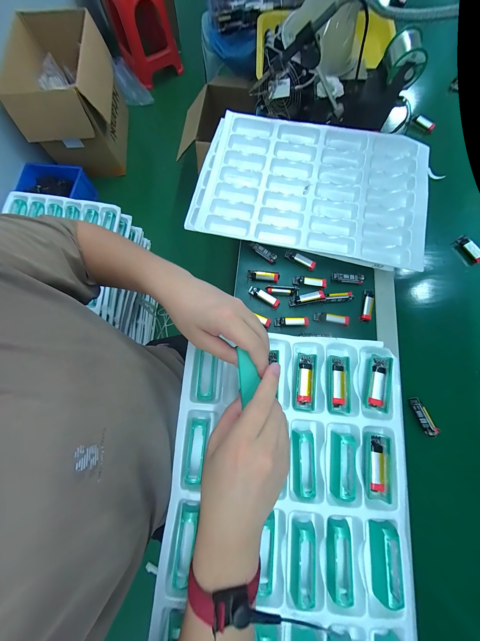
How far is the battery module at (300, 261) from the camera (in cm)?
47.0
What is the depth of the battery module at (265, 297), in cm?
45.1
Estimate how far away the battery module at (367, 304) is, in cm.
44.5
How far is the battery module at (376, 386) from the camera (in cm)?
32.2
